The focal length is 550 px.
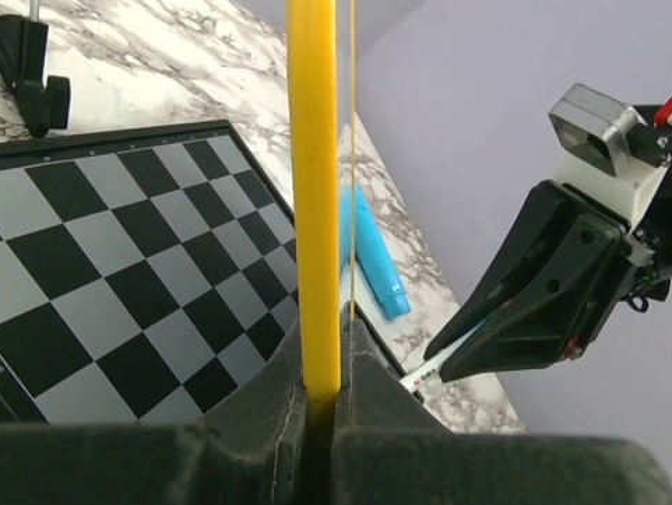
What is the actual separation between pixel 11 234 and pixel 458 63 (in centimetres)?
76.4

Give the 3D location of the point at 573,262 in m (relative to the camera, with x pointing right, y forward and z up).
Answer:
(0.130, 0.294, -0.005)

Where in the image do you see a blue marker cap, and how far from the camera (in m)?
(373, 249), 0.600 m

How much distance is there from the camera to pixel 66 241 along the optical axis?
29.1cm

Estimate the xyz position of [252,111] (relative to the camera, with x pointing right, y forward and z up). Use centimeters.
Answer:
(-9.1, 60.4, 15.4)

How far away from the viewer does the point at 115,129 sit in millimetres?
406

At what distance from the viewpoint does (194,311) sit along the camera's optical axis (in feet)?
1.110

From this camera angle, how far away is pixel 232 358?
1.118 feet

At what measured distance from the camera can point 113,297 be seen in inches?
11.64

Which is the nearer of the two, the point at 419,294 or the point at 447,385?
the point at 447,385

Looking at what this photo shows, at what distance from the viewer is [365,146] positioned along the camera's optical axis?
855mm

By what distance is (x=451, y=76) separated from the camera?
88.3 cm

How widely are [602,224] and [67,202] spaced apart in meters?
0.292

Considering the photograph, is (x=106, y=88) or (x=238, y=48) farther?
(x=238, y=48)

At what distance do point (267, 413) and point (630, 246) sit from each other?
0.901 feet

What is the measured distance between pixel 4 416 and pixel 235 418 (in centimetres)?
19.4

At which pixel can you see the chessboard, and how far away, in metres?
(87, 258), 0.296 metres

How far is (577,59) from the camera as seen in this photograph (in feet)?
2.569

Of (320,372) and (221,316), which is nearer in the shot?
(320,372)
